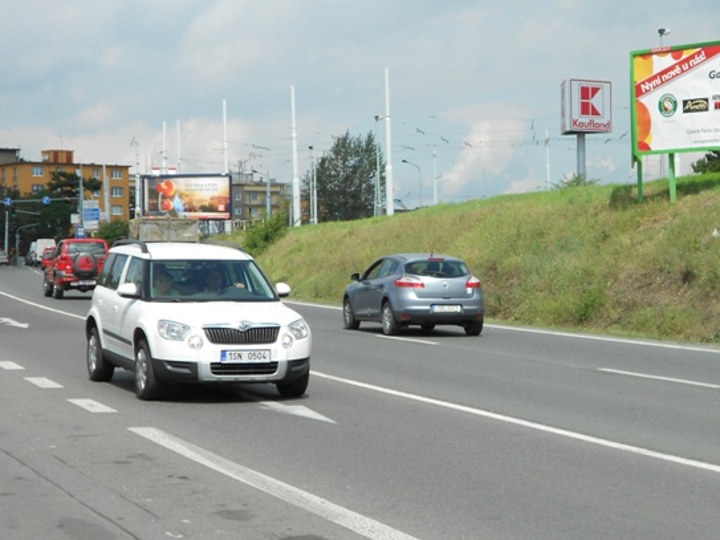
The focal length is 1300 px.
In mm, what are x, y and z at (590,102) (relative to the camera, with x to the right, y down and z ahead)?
(8575, -6213, 48284)

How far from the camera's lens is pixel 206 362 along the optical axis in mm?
13495

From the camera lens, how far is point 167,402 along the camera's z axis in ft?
45.8

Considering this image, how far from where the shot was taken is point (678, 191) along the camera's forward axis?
124 ft

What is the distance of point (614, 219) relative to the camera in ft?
121

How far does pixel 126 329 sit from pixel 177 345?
4.45 ft

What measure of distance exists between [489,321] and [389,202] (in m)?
31.0

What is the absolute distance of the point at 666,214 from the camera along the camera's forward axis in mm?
35145

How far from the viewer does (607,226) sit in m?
36.3

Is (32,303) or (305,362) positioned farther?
(32,303)

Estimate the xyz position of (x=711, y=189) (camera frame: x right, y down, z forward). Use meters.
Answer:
(9.96, -2.30, 36.62)

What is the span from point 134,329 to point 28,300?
1120 inches

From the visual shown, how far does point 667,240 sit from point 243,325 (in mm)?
20254

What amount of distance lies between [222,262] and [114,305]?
4.66 feet

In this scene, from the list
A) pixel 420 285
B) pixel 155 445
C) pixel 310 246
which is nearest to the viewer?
pixel 155 445

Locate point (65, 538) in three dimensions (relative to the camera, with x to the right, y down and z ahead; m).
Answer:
(-1.64, 1.50, 7.32)

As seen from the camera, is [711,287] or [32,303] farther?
[32,303]

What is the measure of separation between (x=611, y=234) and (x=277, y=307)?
22.4 meters

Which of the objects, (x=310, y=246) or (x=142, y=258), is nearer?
(x=142, y=258)

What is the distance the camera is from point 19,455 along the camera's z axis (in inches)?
408

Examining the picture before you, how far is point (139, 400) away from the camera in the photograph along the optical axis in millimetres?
14130

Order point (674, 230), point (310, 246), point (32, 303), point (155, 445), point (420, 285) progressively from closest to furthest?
1. point (155, 445)
2. point (420, 285)
3. point (674, 230)
4. point (32, 303)
5. point (310, 246)

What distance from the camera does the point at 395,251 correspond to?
164 feet
